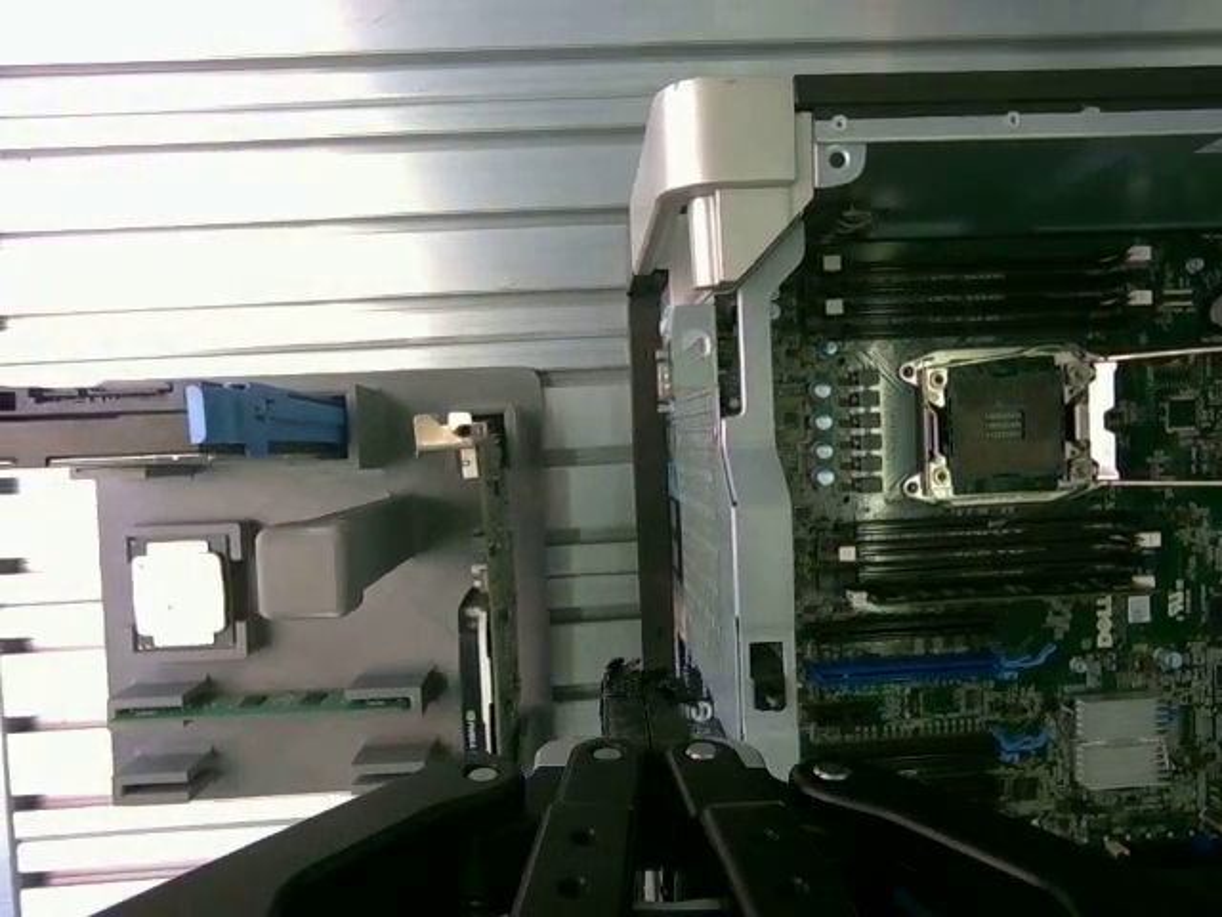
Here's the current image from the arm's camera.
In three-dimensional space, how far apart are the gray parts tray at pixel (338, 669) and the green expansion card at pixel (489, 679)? ~11.6cm
